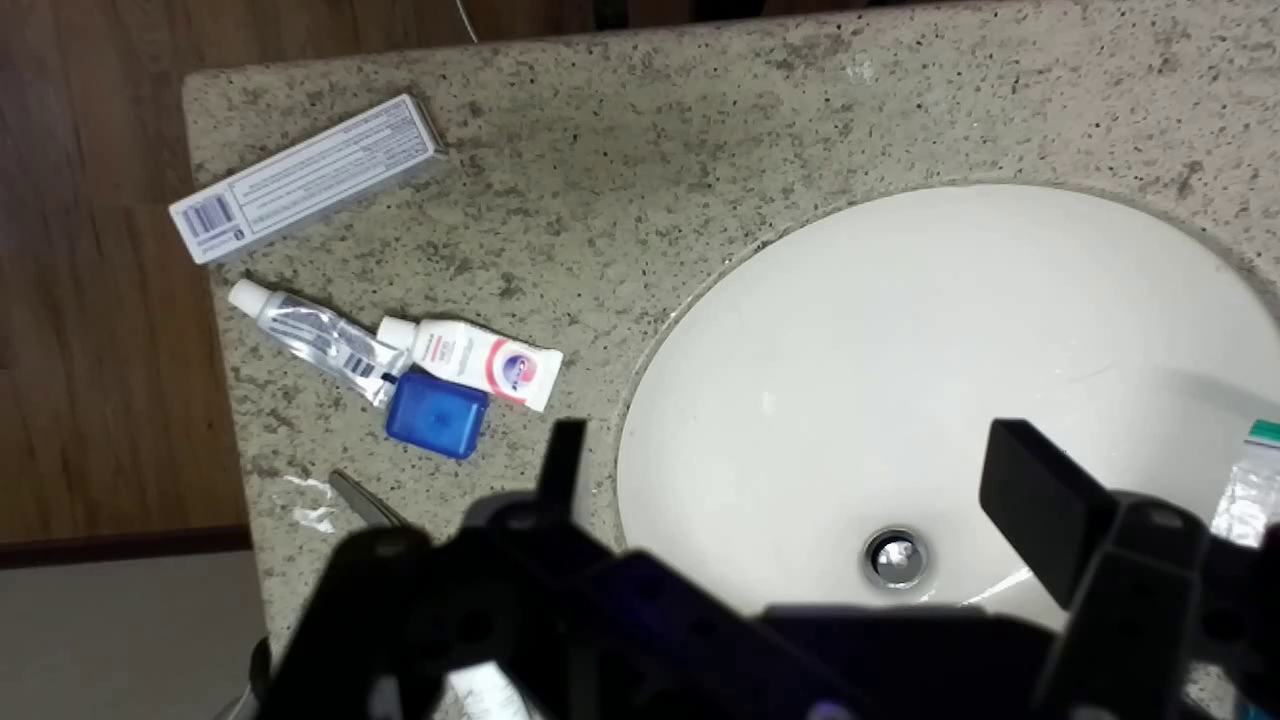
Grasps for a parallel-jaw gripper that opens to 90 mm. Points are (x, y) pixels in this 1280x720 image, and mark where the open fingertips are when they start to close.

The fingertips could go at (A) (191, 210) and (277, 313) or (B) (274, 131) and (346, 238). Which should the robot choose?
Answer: B

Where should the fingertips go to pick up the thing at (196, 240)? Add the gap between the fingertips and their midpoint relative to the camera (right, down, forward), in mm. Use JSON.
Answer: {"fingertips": [[291, 132], [342, 232]], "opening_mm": 58, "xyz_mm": [-181, -98, 404]}

